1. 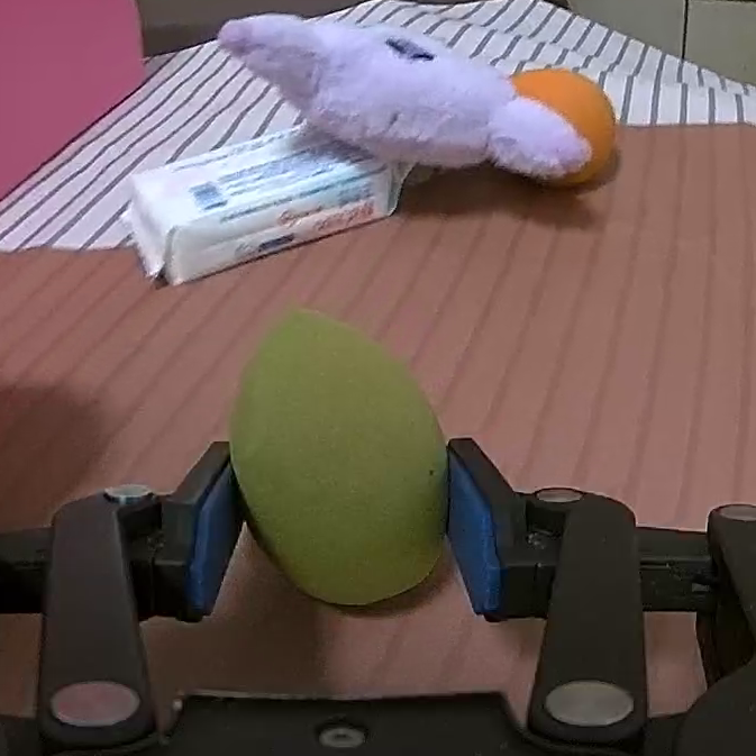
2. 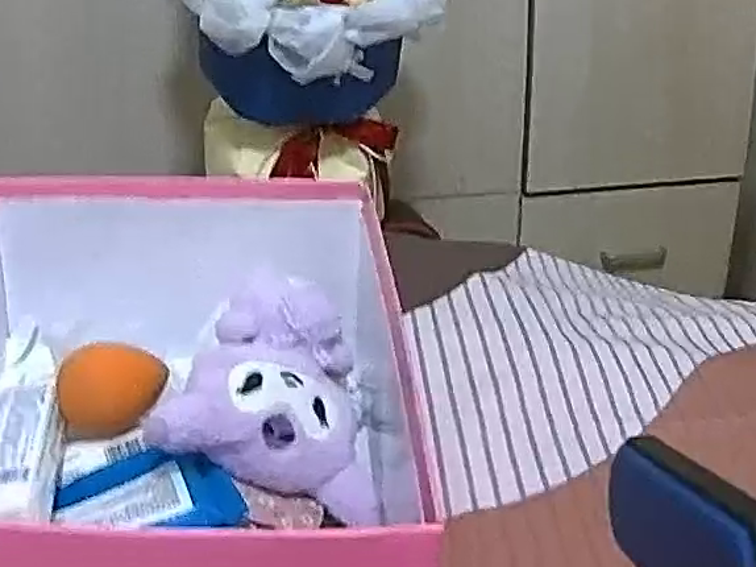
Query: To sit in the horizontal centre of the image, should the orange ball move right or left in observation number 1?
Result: Left
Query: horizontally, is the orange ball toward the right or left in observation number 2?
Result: Left
